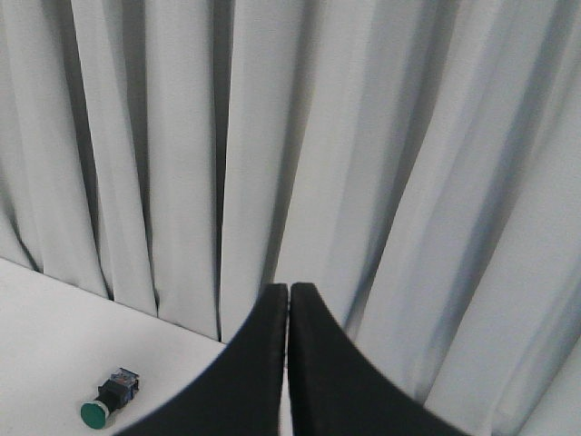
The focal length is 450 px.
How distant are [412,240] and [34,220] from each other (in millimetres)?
608

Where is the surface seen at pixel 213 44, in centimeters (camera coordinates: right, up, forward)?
(-8.6, 19.0, 52.3)

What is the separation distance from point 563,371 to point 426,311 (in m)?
0.169

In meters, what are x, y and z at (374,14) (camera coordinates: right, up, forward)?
(0.080, 0.178, 0.415)

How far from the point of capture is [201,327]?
2.425ft

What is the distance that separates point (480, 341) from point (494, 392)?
84 millimetres

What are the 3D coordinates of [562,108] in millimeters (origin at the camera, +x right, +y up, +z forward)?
(258, 93, 423)

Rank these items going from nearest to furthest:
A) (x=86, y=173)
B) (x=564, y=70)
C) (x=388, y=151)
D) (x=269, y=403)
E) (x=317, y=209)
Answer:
(x=269, y=403) < (x=564, y=70) < (x=388, y=151) < (x=317, y=209) < (x=86, y=173)

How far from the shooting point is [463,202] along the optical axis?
486 mm

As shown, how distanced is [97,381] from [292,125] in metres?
0.461

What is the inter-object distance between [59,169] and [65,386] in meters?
0.308

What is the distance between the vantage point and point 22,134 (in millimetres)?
647

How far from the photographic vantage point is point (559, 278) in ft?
1.532

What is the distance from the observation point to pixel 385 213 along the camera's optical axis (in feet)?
1.775

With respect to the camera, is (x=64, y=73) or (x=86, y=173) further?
(x=86, y=173)

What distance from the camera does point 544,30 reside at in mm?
408

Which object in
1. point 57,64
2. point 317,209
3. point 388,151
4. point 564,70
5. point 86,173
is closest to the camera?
point 564,70

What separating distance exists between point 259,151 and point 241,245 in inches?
5.47

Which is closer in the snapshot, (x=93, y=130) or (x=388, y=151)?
(x=388, y=151)

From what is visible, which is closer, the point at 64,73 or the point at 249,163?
the point at 249,163

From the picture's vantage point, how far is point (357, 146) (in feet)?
1.587

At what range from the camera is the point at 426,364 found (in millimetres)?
618

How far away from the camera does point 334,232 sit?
538 millimetres
